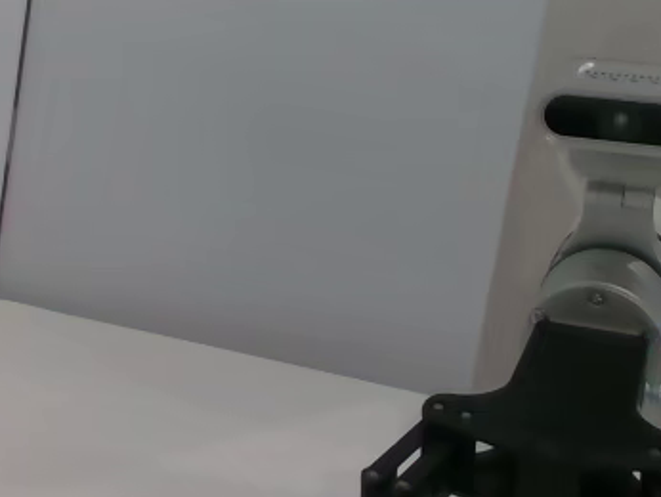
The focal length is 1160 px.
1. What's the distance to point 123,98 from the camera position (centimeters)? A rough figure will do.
88 centimeters
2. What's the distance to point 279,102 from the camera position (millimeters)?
876 millimeters
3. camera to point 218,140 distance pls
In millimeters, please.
884 millimeters
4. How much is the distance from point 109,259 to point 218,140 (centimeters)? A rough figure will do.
12 centimeters
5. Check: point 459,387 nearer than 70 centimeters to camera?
no
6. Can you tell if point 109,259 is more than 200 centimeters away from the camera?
no
